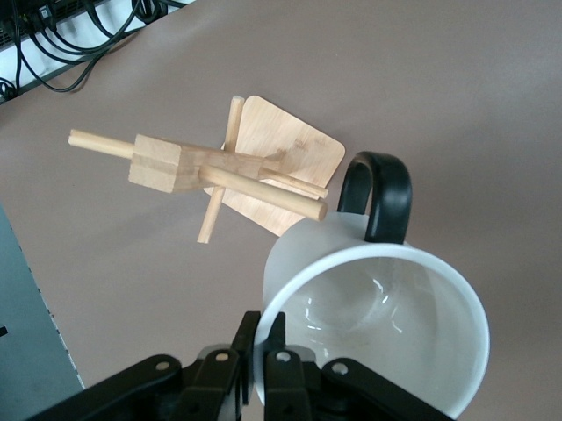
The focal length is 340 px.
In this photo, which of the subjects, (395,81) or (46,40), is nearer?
(395,81)

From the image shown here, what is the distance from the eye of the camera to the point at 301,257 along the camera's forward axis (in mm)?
148

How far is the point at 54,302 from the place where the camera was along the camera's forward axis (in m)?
0.594

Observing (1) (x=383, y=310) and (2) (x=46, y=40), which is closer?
(1) (x=383, y=310)

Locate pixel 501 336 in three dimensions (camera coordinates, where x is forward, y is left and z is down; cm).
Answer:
(48.6, -31.4, 17.6)

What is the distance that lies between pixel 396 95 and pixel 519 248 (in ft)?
0.895

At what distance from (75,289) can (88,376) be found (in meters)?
0.161

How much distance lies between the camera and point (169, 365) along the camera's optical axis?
0.111m

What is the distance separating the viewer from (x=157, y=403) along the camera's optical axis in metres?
0.108

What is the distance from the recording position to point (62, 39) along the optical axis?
0.509 meters

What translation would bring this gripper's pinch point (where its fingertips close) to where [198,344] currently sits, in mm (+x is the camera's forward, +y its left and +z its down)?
(396, 130, 153)

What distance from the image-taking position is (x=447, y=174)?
0.470 m

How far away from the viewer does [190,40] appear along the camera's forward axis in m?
0.498

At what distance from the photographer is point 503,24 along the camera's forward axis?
0.436m

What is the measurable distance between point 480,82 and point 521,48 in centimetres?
6.1

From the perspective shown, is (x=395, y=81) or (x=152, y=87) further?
(x=152, y=87)

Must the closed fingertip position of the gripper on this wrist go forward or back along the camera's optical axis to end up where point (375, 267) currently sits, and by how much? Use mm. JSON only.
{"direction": "forward", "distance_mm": 45}

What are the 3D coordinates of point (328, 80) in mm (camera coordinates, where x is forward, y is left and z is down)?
(477, -63, -189)

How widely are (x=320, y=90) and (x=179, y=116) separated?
214mm

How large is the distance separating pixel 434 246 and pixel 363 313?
0.315m

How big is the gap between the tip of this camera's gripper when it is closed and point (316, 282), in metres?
0.063

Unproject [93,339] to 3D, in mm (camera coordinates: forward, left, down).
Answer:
(591, 333, 220)

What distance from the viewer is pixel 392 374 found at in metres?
0.183

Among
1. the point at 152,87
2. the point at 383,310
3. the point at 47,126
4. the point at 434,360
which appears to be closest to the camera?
the point at 434,360

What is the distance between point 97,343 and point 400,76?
0.652 m

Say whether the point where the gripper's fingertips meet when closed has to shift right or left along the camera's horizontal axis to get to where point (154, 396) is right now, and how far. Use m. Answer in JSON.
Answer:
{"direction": "left", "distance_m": 0.030}

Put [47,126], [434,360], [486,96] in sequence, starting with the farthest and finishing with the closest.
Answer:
[47,126] → [486,96] → [434,360]
